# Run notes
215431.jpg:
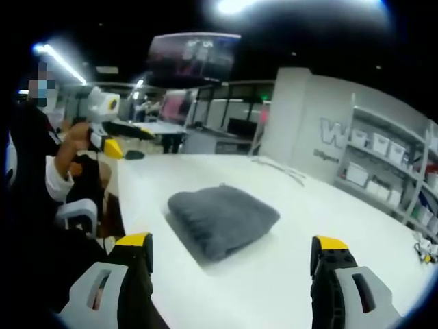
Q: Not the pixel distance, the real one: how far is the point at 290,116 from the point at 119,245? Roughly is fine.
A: 116 inches.
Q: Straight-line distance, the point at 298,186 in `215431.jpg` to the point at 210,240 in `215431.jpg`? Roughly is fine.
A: 26 inches.
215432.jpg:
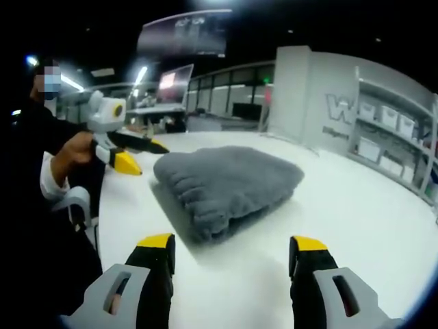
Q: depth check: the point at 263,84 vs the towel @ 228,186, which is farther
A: The point at 263,84.
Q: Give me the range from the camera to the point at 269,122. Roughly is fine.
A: 106 inches.
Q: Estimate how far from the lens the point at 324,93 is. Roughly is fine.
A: 78 inches.
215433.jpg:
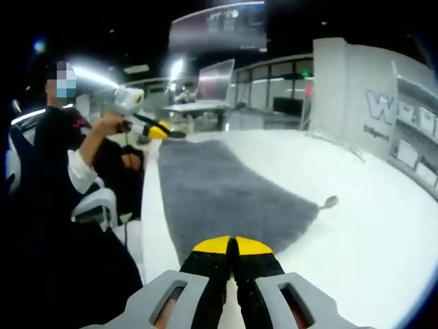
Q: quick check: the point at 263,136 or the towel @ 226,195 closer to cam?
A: The towel @ 226,195.
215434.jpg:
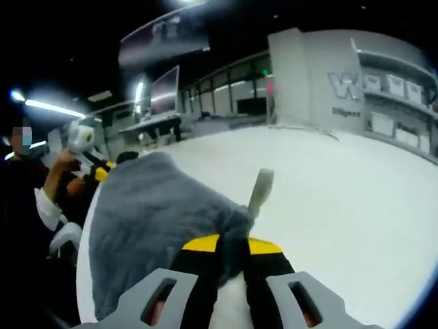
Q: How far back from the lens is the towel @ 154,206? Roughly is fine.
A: 6 inches.
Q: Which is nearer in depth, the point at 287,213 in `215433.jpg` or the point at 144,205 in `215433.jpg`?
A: The point at 287,213 in `215433.jpg`.
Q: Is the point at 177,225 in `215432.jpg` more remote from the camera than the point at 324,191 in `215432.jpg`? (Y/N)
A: N.
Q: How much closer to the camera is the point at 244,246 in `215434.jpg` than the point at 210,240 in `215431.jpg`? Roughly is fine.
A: 4 inches.
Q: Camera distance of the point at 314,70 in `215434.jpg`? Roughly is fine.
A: 71 inches.
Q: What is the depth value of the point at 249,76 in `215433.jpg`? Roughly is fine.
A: 173 inches.
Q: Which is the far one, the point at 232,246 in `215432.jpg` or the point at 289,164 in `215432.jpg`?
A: The point at 289,164 in `215432.jpg`.
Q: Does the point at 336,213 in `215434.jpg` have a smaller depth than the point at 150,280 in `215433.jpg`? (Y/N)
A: N.
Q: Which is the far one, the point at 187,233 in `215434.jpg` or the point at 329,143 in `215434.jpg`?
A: The point at 329,143 in `215434.jpg`.
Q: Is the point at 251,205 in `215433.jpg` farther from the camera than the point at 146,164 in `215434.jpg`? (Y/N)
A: N.
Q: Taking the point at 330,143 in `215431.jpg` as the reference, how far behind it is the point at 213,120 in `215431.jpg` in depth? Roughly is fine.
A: 98 inches.
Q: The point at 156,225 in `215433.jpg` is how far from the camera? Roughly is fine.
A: 7 inches.
